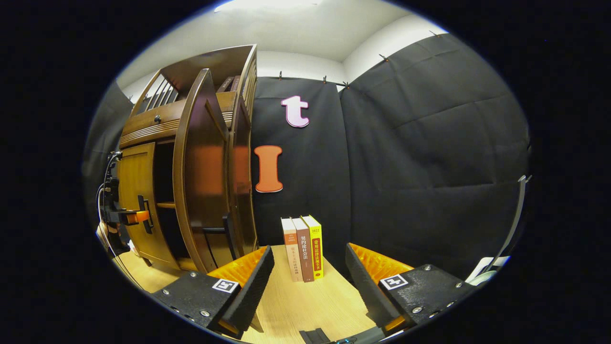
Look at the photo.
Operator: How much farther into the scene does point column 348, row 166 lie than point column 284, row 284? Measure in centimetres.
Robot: 58.5
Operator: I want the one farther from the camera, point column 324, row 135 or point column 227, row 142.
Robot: point column 324, row 135
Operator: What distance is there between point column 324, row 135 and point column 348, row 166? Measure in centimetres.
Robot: 29.7
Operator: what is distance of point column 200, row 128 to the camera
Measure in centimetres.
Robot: 14.2
